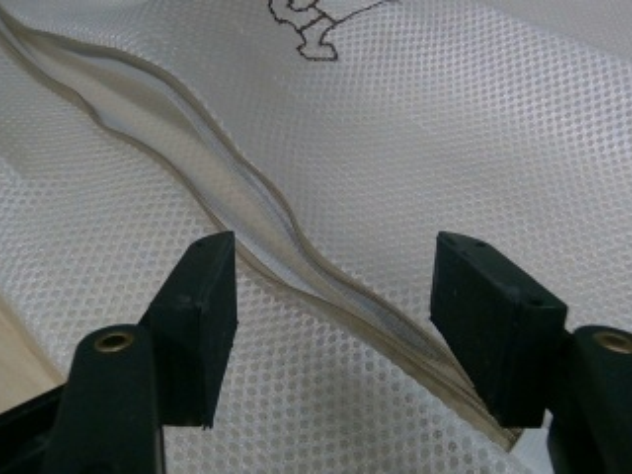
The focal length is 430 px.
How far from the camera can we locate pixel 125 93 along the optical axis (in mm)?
197

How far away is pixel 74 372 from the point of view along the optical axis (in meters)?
0.061

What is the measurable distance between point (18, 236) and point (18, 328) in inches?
1.48

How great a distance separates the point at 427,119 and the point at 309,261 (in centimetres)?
9.3

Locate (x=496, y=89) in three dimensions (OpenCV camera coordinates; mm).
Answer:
(85, -69, 206)

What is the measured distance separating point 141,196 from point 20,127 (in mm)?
78

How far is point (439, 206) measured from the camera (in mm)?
177

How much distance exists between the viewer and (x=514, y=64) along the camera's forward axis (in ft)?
0.684

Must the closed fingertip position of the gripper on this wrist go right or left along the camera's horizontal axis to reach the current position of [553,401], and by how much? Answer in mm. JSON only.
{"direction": "right", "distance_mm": 36}

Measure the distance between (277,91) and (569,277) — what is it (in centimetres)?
14.3

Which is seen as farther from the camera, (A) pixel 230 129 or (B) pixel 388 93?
(B) pixel 388 93

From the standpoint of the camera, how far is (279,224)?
0.545ft

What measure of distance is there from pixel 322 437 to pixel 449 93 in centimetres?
16.2

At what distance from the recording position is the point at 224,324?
88 mm

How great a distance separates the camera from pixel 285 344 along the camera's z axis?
14.5cm

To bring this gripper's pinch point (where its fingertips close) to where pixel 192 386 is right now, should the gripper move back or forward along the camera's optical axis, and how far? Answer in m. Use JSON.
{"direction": "back", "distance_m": 0.039}

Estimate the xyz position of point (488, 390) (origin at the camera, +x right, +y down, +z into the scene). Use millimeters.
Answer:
(32, 28, 81)

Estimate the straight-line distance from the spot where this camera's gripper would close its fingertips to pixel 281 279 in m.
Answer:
0.047

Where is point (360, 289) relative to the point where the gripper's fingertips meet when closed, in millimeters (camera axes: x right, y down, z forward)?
(12, 10, 38)

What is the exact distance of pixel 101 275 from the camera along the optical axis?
0.508 feet

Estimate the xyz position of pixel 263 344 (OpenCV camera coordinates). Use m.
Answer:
(-0.018, 0.036, 0.145)

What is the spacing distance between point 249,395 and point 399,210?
9.1 centimetres

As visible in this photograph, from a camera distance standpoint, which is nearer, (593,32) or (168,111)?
(168,111)

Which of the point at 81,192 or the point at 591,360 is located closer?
the point at 591,360

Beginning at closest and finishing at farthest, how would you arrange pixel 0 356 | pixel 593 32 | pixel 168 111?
pixel 0 356 < pixel 168 111 < pixel 593 32

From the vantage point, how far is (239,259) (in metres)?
0.161

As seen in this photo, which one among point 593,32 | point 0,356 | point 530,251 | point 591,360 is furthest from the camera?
point 593,32
